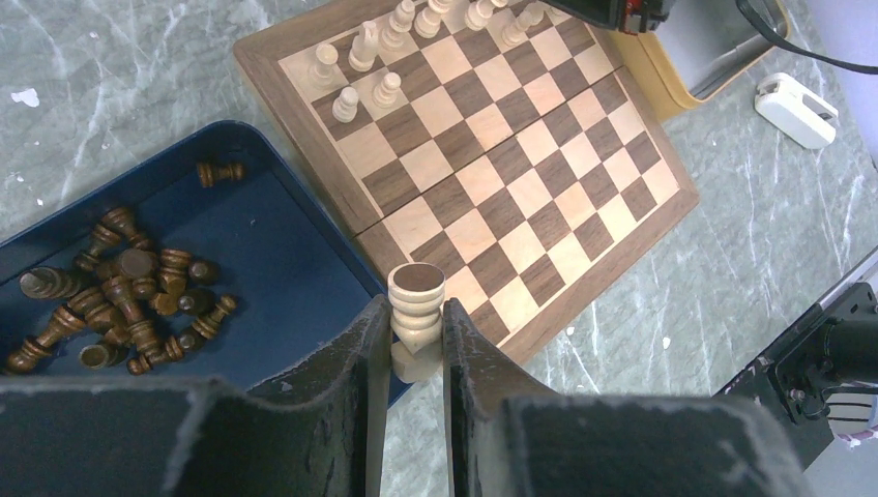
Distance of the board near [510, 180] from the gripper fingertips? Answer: approx. 0.212 meters
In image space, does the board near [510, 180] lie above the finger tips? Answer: yes
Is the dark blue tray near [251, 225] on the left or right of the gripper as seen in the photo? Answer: left
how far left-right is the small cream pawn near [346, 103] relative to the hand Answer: left: 0.052 meters
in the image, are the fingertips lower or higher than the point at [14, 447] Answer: higher
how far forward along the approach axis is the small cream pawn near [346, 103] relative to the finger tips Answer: approx. 0.164 meters
